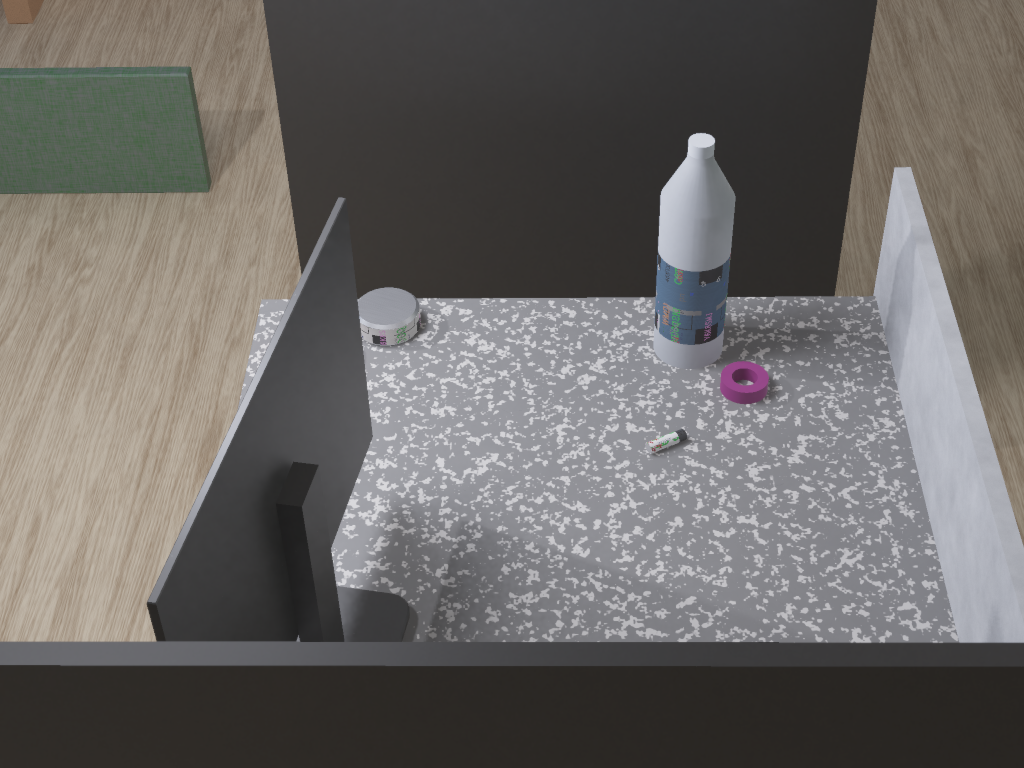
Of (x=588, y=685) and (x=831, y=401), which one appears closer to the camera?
(x=588, y=685)

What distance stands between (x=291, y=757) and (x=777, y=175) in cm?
148.6

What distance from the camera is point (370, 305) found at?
6.718ft

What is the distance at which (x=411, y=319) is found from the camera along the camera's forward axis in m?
2.030

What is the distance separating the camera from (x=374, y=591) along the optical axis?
67.69 inches

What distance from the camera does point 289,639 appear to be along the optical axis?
1.546 meters

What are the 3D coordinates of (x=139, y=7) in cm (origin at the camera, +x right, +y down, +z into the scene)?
(-96.7, -97.8, 411.5)

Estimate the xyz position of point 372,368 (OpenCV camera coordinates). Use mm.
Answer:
(-177, -20, 2009)

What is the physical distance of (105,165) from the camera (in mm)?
3436

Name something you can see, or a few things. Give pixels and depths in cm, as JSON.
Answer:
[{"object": "monitor", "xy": [272, 486], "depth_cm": 143.6}]

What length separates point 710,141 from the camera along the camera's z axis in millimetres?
1817

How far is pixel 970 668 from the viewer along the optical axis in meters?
1.034

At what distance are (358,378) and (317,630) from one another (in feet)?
0.933

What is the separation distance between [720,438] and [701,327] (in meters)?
0.145

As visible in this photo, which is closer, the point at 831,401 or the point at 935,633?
the point at 935,633

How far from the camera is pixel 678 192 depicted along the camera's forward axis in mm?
1843

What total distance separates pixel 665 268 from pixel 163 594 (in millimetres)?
896

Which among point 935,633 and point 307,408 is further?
point 935,633
